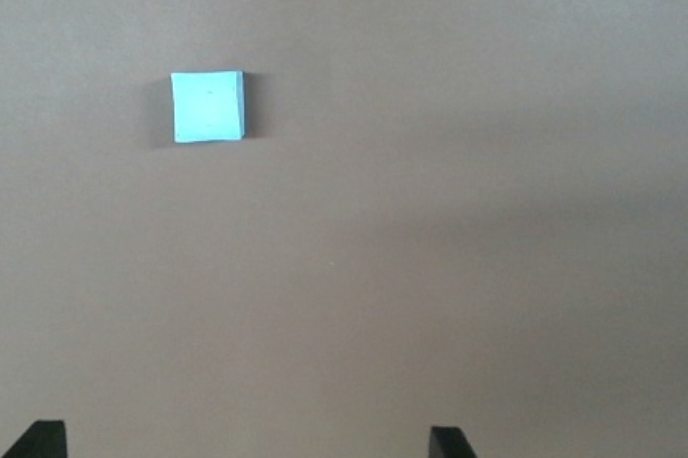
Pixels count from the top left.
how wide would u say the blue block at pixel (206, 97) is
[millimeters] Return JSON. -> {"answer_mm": 60}
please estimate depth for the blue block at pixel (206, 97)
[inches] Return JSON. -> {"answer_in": 21.4}
